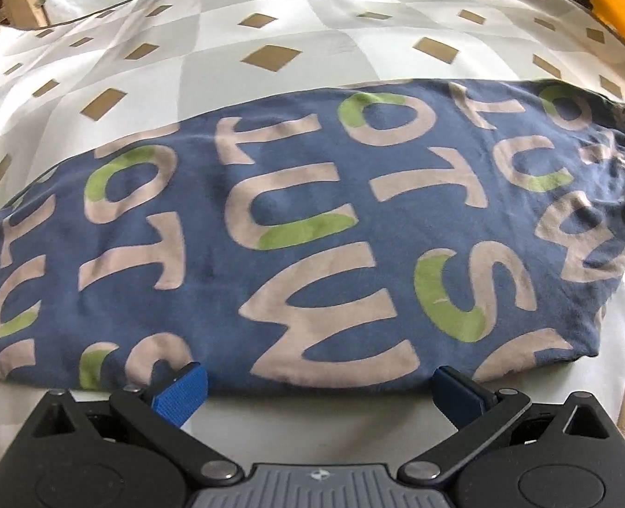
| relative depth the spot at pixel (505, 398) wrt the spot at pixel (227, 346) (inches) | -3 |
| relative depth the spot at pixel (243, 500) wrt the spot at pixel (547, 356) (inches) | -4 |
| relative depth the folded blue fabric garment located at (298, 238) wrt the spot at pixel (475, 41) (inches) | -6 |
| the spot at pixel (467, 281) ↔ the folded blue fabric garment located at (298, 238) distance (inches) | 4 |
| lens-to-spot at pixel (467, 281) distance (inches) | 7 |
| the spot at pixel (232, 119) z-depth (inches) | 9 |
